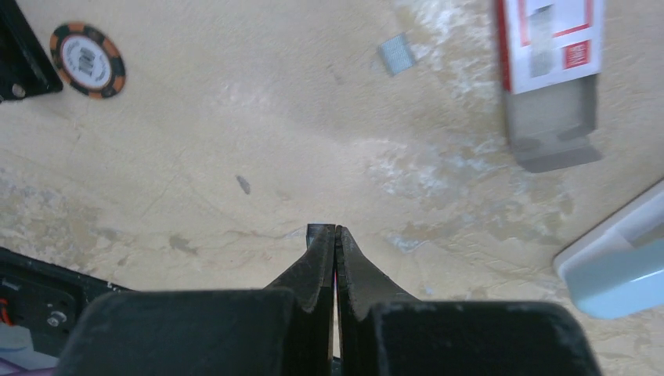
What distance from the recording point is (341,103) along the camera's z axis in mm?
184

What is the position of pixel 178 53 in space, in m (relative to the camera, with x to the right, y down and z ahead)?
(-0.085, -0.074, 0.180)

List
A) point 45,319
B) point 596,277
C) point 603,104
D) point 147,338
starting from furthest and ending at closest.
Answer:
point 45,319 → point 596,277 → point 603,104 → point 147,338

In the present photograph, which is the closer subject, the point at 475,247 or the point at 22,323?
the point at 475,247

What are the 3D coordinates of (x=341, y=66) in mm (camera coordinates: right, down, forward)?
(2, -64, 174)

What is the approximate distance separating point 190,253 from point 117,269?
2.83 inches

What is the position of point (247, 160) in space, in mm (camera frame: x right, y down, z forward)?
(-56, -19, 209)

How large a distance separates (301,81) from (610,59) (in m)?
0.150

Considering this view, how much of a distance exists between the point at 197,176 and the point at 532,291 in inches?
9.52

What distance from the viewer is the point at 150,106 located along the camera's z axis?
197 millimetres

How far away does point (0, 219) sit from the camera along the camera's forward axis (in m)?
0.258

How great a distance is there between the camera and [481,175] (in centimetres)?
19.7

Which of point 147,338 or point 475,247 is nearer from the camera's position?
point 147,338

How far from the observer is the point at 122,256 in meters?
0.264

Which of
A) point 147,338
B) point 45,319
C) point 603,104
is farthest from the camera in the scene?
point 45,319

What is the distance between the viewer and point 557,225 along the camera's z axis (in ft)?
0.684

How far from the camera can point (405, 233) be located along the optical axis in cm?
22.4

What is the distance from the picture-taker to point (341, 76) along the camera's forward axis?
0.177 metres

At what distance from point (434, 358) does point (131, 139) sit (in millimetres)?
228

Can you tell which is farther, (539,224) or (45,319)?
(45,319)

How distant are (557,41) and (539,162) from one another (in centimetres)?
6.6

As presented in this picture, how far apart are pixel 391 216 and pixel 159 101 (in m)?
0.155

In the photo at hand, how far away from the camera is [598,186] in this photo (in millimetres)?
193
